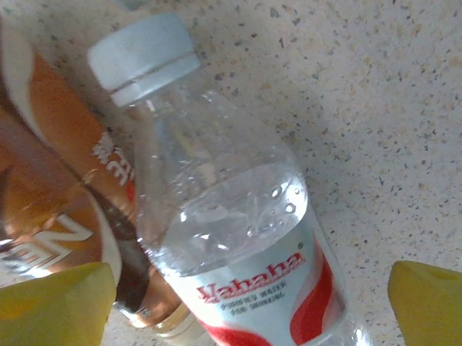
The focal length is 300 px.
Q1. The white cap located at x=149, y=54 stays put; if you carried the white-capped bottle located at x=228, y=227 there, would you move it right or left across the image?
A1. left

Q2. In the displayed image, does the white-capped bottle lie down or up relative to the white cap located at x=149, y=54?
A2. down

